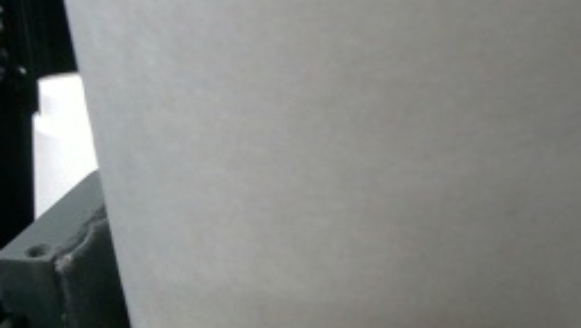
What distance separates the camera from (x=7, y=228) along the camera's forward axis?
1378 mm

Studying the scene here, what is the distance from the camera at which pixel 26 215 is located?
1.400 meters

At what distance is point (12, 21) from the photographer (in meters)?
1.328

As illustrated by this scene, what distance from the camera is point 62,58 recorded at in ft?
4.616

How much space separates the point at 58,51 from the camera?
4.580ft

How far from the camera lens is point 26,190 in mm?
1393

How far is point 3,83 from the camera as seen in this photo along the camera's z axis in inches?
52.42

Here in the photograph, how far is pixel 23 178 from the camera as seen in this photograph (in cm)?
138.5
